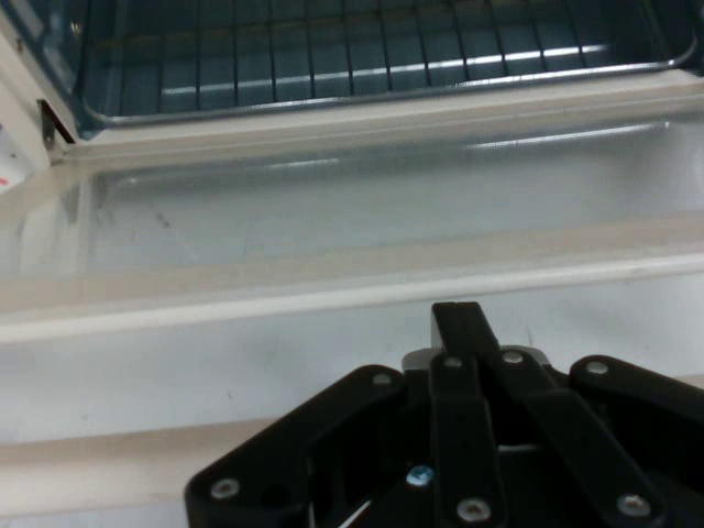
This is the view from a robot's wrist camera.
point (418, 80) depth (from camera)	415 mm.
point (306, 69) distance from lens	426 mm.
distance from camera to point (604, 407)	139 mm.
